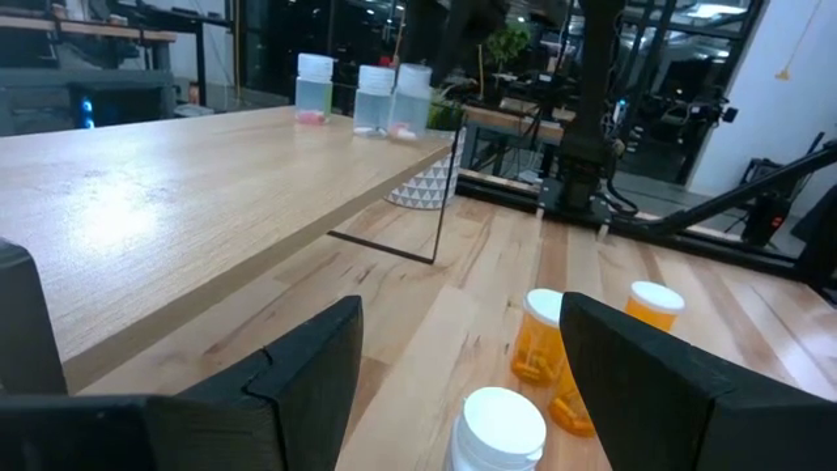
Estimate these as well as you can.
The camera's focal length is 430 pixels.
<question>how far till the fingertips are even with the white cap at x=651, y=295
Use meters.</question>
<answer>0.241</answer>
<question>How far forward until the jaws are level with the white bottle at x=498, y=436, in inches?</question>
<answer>1.8</answer>
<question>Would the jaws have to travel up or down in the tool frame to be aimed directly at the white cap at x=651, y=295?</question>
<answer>down</answer>
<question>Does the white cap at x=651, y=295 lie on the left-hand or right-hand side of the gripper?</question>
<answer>right</answer>
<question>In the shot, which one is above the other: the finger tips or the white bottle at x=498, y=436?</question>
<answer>the finger tips</answer>
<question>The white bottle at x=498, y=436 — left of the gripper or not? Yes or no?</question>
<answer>no</answer>
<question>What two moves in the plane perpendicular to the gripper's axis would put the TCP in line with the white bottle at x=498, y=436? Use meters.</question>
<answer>right 0.023 and down 0.087</answer>
